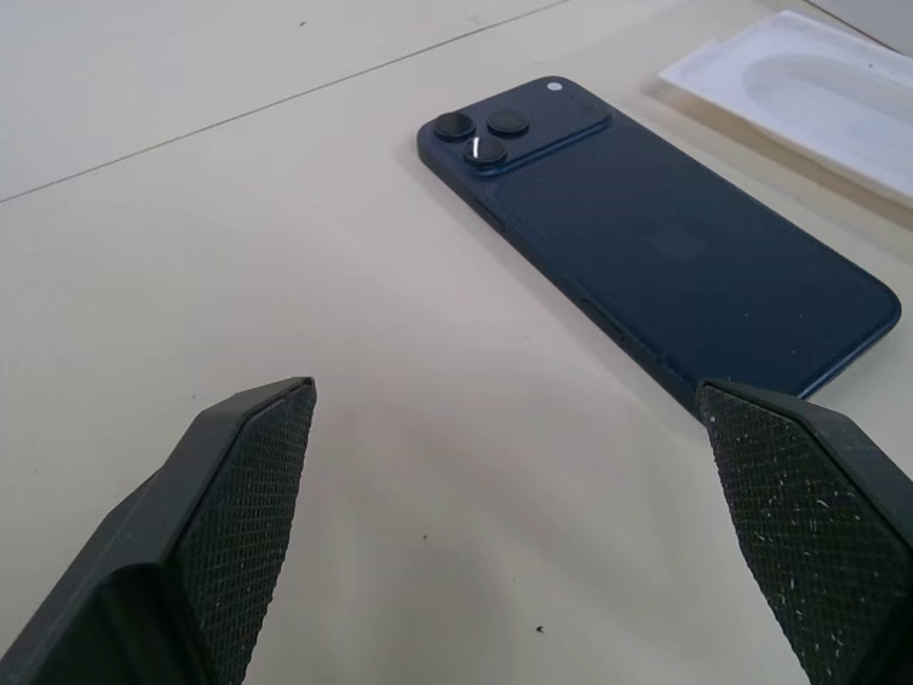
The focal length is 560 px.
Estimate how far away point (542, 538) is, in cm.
12.4
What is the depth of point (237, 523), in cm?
6.8
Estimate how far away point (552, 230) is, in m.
0.175
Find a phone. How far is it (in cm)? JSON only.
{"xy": [806, 306], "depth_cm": 15.7}
